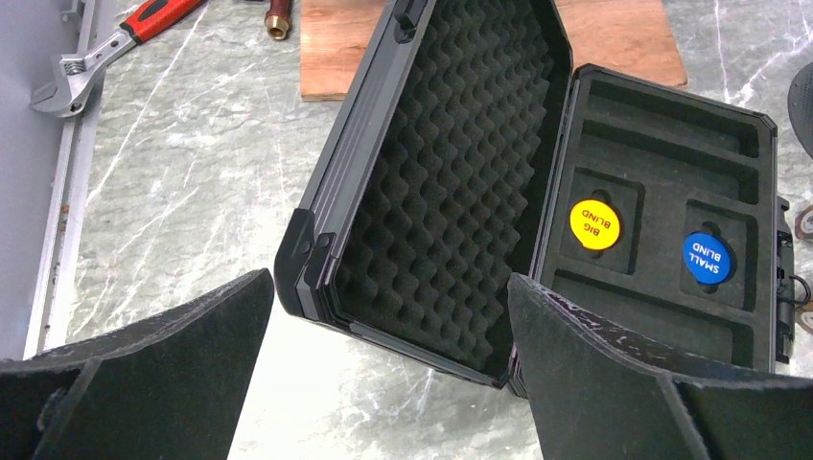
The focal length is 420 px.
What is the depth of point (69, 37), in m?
0.471
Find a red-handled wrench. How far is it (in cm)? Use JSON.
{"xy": [60, 98], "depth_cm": 42.3}
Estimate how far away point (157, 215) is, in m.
0.398
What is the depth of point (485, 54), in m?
0.320
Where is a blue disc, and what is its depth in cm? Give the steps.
Pixel: (707, 258)
Opposite edges: (686, 238), (725, 277)
Span in the image = √((725 - 686)² + (277 - 238)²) = 55 px
True span ≈ 4.8 cm
Depth = focal length · true span / span in the image = 420 · 4.8 / 55 = 36.7 cm
